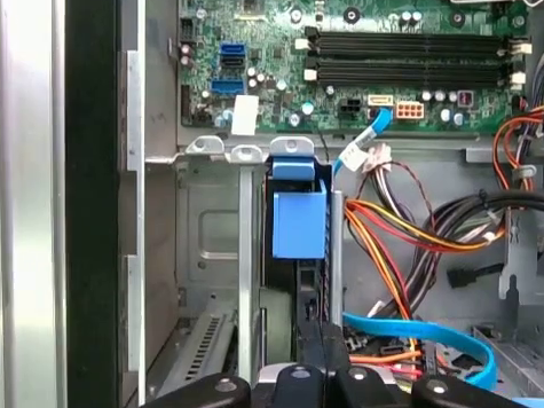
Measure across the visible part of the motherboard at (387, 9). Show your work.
Physical size ≈ 24.3 cm
Edges: (181, 9), (526, 9)
Size in the image = 526 - 181 = 345 px
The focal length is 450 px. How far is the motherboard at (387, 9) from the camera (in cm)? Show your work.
Distance = focal length * physical size / size in the image = 450 * 24.3 / 345 = 31.7 cm
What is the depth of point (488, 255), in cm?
33.7
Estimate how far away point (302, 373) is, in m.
0.118
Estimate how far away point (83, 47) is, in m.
0.161
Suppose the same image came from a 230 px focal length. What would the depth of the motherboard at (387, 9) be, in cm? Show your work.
Distance = focal length * physical size / size in the image = 230 * 24.3 / 345 = 16.2 cm
